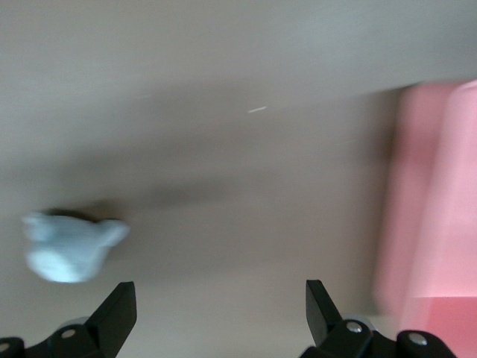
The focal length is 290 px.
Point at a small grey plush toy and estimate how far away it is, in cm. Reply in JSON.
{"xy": [68, 249], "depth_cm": 36.4}
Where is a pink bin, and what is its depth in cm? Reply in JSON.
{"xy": [436, 255], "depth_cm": 39.6}
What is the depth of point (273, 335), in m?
0.464
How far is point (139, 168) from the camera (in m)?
0.368
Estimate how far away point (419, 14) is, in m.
0.292
